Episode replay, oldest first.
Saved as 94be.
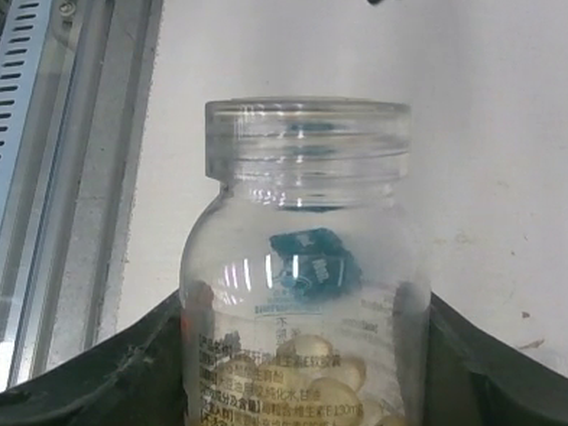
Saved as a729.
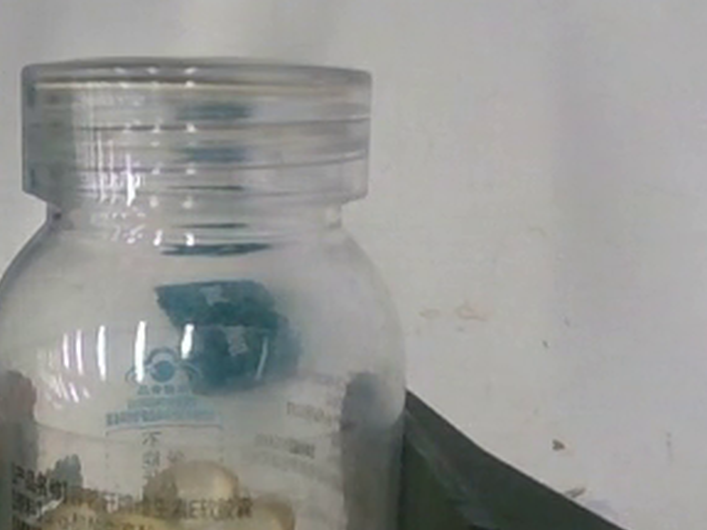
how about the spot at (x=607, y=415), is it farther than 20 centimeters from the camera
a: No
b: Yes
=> b
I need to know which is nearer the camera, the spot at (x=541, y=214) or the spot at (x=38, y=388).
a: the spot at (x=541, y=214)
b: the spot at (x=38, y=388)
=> b
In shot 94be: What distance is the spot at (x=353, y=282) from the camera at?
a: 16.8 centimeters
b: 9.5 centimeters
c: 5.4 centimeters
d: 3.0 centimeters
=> b
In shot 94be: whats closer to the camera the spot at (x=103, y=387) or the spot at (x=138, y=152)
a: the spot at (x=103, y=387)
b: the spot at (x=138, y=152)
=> a
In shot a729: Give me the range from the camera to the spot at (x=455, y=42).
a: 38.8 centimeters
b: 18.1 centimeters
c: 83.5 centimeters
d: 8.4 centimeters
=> a
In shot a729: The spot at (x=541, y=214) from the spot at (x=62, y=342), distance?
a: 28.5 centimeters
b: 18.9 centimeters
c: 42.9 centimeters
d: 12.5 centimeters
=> a
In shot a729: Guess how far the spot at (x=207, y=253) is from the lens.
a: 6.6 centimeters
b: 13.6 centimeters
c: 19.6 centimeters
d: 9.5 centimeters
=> d
